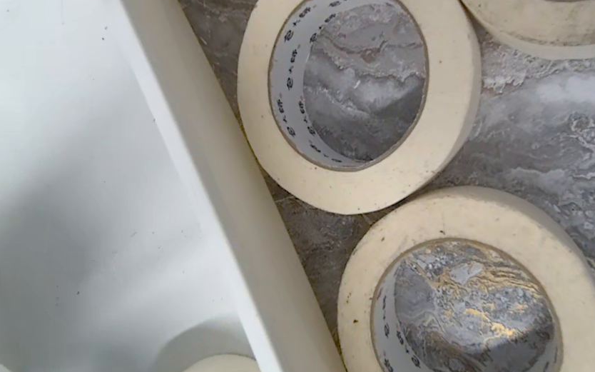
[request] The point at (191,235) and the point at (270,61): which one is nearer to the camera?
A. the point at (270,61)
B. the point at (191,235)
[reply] A. the point at (270,61)
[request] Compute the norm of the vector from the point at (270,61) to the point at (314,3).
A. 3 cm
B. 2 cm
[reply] A. 3 cm
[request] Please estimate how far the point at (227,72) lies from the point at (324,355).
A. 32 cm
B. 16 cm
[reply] B. 16 cm
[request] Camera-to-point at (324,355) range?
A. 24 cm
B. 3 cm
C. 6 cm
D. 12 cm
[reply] A. 24 cm
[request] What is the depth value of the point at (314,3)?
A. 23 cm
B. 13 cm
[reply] A. 23 cm
